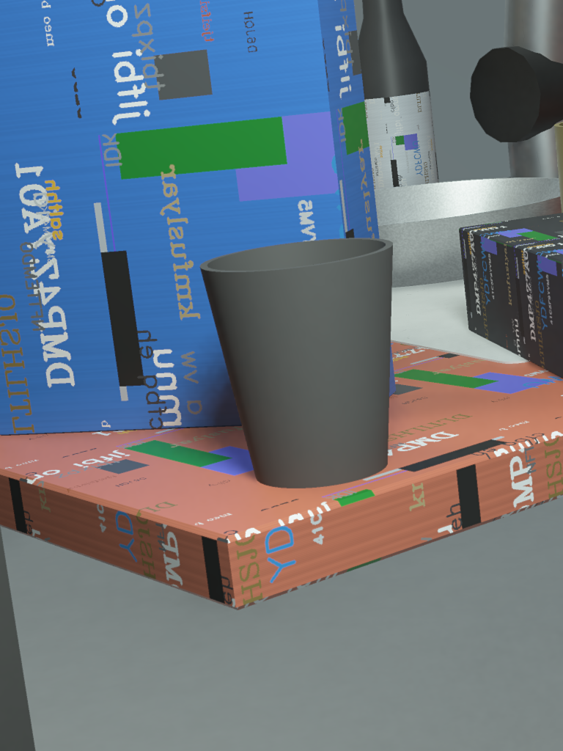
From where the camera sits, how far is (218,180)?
79.9cm

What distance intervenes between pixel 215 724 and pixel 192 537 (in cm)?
210.4

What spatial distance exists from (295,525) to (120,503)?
0.281 feet

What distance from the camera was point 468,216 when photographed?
1.137m

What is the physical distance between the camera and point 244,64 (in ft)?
2.567

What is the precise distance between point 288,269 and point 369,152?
0.177 metres

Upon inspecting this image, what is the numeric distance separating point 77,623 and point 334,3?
2588 mm

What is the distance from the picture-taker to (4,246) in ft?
2.757

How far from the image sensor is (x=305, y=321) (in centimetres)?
67.7

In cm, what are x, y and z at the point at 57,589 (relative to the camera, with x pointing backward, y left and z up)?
(-348.9, 44.5, -42.5)

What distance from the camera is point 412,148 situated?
1.373 m

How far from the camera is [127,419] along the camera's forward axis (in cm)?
84.1

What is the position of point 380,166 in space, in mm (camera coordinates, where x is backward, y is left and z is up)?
(-1379, -78, 164)

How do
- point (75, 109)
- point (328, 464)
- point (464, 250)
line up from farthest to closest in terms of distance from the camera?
point (464, 250), point (75, 109), point (328, 464)

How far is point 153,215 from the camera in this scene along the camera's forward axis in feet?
2.666

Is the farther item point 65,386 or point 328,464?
point 65,386

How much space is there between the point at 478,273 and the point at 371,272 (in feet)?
0.898

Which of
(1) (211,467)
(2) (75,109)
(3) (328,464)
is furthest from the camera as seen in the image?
(2) (75,109)

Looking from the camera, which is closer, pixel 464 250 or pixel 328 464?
pixel 328 464

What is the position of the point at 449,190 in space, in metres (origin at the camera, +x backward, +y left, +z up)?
(-1.356, -0.130, 0.143)

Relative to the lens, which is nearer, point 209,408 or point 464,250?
point 209,408

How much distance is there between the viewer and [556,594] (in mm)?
3111

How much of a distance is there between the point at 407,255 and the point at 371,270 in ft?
1.542
